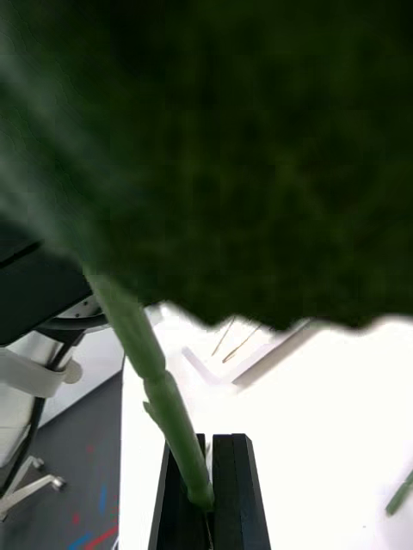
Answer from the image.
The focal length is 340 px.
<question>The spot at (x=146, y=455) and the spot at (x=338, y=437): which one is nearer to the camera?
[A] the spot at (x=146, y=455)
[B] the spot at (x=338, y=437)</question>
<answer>[B] the spot at (x=338, y=437)</answer>
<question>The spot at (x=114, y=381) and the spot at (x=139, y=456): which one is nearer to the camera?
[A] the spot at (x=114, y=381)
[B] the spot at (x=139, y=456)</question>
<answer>[B] the spot at (x=139, y=456)</answer>
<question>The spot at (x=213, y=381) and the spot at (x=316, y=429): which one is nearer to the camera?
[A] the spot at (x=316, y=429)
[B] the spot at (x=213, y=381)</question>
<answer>[A] the spot at (x=316, y=429)</answer>
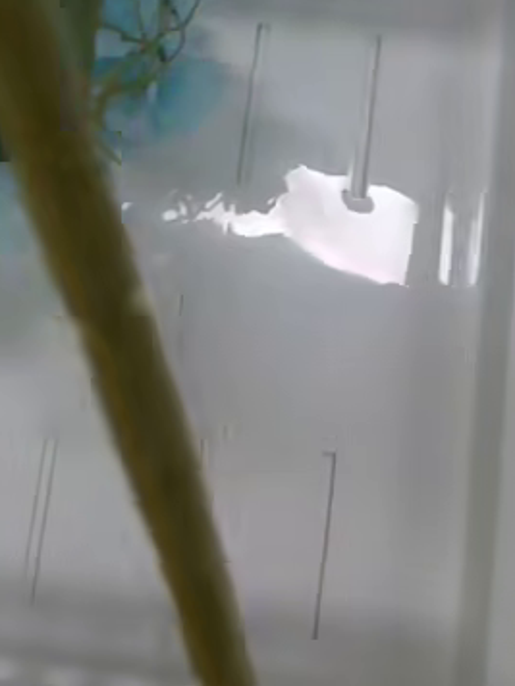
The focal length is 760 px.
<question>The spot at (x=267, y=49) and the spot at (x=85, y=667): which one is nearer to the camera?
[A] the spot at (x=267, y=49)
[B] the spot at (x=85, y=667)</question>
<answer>[B] the spot at (x=85, y=667)</answer>
